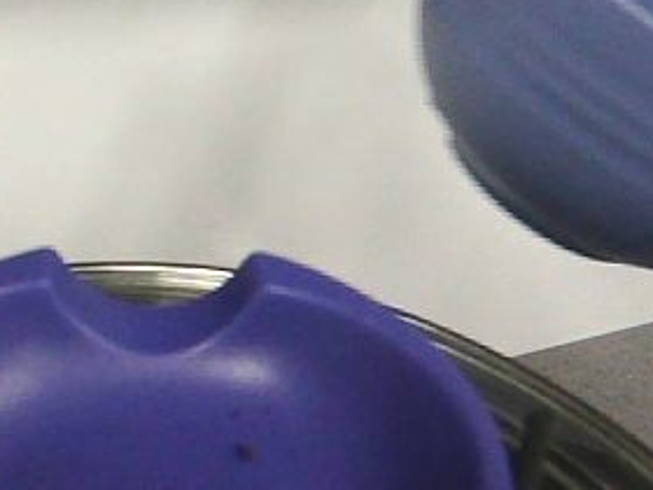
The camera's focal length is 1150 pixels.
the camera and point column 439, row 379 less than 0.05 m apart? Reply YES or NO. NO
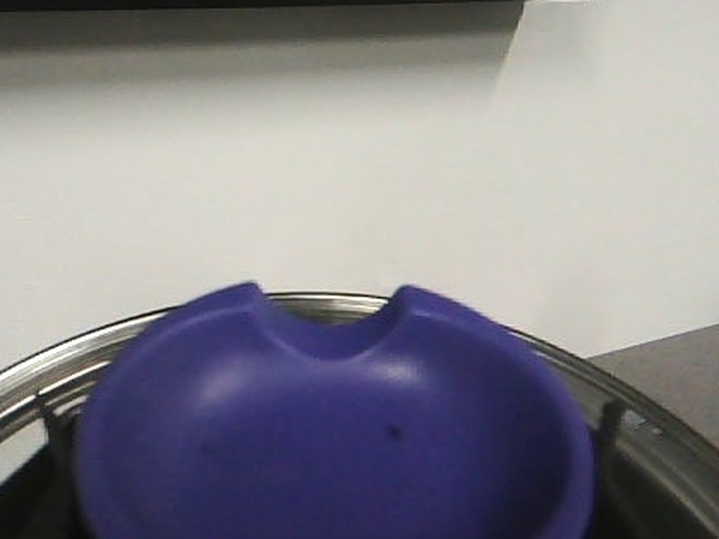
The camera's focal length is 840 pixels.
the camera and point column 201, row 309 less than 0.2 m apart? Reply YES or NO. YES
